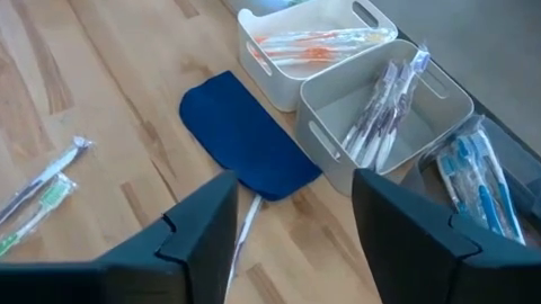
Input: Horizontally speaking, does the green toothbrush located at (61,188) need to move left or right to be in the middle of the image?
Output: right
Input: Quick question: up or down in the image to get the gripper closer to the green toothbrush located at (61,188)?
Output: down
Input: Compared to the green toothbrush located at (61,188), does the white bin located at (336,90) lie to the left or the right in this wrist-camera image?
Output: right
